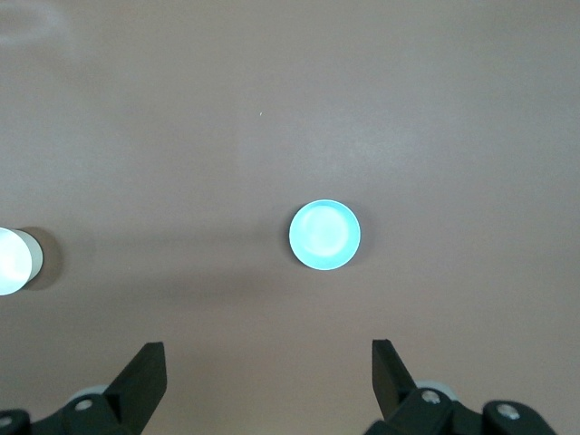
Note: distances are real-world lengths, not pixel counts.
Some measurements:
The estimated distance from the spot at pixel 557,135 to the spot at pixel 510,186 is 12 centimetres.
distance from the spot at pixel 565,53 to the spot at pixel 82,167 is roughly 87 centimetres
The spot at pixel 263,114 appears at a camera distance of 61 centimetres.
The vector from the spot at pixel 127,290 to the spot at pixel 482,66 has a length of 75 centimetres.
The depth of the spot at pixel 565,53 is 59 centimetres.
